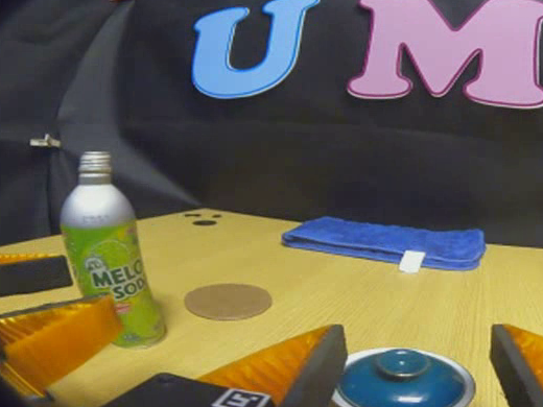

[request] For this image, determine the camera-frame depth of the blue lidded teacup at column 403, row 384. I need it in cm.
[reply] 14.7 centimetres.
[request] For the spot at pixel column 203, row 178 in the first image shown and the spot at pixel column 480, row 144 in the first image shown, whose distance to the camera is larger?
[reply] My answer is the spot at pixel column 203, row 178 in the first image shown.
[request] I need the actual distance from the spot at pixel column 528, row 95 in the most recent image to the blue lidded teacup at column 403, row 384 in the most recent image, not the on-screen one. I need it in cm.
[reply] About 57.5 centimetres, straight-line.
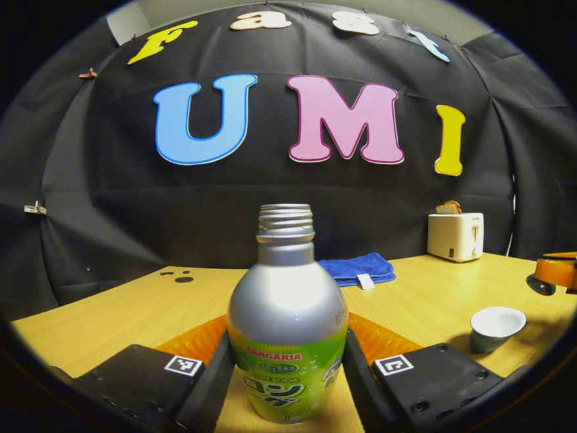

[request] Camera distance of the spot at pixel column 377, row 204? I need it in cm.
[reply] It's 55.8 centimetres away.
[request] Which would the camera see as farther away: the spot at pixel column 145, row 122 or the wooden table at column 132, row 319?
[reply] The spot at pixel column 145, row 122 is further.
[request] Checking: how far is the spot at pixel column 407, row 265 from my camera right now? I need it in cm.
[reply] Around 52.9 centimetres.
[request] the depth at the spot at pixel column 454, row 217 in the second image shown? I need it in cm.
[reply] 46.6 centimetres from the camera.
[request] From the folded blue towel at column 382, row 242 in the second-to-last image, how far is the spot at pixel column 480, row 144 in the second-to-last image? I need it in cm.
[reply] ~28.0 centimetres
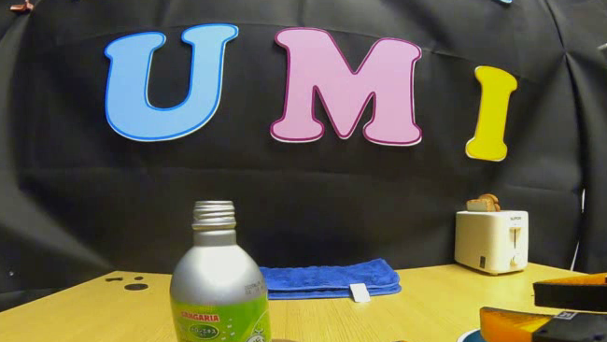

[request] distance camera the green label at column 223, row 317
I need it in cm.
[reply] 13.4 centimetres.
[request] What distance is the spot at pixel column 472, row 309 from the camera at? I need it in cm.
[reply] About 36.1 centimetres.
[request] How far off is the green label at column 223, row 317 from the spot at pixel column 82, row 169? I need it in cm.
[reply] Just about 64.2 centimetres.
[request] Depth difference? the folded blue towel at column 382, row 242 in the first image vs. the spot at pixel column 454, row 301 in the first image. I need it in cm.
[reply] Close to 21.7 centimetres.
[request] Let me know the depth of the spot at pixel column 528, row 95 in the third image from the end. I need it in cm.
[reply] I'd say 42.5 centimetres.
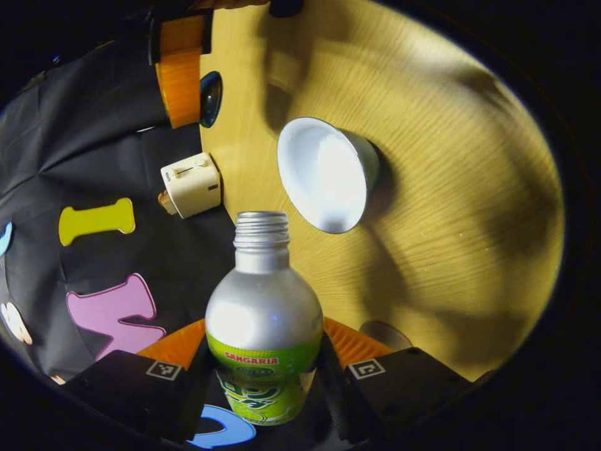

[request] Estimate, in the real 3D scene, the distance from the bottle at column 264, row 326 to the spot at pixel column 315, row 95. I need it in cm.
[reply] approx 17.3 centimetres
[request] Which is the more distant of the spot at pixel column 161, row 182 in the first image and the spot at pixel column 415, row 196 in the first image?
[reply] My answer is the spot at pixel column 161, row 182 in the first image.
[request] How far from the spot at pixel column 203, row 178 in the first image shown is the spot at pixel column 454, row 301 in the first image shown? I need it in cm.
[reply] Just about 68.1 centimetres.
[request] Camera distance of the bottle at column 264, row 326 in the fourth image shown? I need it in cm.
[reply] Depth: 7.0 centimetres.
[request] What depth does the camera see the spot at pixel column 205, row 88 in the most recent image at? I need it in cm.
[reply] It's 10.0 centimetres away.
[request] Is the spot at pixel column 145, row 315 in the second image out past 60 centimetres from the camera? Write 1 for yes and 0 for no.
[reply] 0
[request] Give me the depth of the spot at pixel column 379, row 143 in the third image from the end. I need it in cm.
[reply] It's 50.6 centimetres away.
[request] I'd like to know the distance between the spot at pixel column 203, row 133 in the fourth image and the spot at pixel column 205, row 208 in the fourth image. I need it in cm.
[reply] 26.9 centimetres or so.
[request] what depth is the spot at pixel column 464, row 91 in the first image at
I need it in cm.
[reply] Looks like 49.1 centimetres.
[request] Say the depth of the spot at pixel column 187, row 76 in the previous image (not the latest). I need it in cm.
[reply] 57.6 centimetres from the camera.
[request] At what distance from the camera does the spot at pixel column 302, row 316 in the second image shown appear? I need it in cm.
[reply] 7.6 centimetres from the camera.
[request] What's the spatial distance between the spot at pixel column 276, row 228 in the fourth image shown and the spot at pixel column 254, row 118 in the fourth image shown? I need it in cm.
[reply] My estimate is 21.5 centimetres.
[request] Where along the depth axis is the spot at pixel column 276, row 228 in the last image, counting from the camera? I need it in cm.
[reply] Its depth is about 8.4 centimetres.
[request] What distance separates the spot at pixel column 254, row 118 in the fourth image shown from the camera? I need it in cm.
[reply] The camera is 22.1 centimetres from the spot at pixel column 254, row 118 in the fourth image shown.
